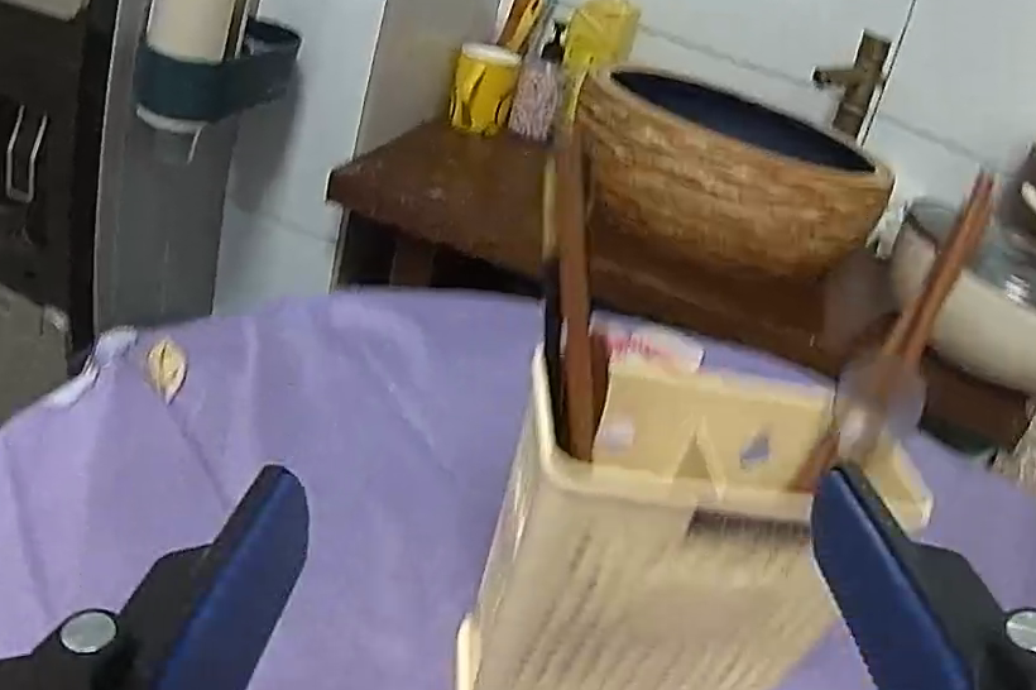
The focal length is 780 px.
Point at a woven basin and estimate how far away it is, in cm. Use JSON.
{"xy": [708, 172], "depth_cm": 73.6}
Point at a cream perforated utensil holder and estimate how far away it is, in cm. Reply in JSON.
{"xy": [652, 589], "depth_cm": 24.2}
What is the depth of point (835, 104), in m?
1.095
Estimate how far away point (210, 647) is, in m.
0.075
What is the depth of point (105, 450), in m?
0.345
